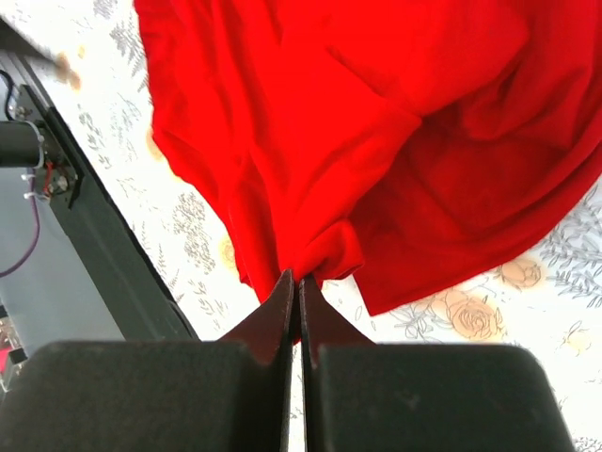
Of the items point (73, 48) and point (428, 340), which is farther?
point (73, 48)

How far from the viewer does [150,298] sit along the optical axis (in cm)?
42.9

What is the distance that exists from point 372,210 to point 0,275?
832mm

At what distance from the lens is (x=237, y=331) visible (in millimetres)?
87

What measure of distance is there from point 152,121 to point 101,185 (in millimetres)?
169

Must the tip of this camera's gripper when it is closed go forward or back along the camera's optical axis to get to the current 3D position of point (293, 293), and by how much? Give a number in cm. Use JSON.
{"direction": "back", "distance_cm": 3.2}

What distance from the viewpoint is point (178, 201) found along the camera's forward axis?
14.67 inches

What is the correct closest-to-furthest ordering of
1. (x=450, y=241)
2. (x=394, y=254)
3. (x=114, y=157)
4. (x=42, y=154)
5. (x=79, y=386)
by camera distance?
(x=79, y=386)
(x=450, y=241)
(x=394, y=254)
(x=114, y=157)
(x=42, y=154)

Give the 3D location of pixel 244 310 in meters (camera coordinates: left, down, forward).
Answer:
(0.053, 0.074, 0.341)

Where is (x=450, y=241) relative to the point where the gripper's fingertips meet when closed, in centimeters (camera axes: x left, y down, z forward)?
(-8.9, -1.2, 6.8)

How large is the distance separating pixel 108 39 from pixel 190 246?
0.25 m

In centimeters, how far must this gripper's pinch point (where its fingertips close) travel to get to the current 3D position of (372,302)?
11.5

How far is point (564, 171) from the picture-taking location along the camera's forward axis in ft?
0.59

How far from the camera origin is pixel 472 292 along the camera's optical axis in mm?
223

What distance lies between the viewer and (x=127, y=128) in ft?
1.32

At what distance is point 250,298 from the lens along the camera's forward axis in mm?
334

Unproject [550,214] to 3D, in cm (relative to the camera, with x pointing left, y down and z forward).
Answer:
(-12.7, -0.8, 18.6)

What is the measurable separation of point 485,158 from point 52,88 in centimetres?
54.7

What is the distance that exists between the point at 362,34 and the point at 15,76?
59.1cm

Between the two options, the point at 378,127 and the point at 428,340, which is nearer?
the point at 378,127

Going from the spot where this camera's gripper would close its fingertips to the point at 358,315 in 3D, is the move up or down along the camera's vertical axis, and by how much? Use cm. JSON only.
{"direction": "down", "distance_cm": 4.4}

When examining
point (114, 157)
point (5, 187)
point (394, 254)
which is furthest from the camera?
point (5, 187)

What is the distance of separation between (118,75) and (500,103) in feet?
1.26

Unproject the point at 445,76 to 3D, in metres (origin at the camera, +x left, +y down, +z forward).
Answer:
(-0.062, -0.066, 0.158)

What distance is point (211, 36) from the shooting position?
0.919 ft

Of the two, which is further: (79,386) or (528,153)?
(528,153)

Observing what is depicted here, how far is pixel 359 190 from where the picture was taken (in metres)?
0.16
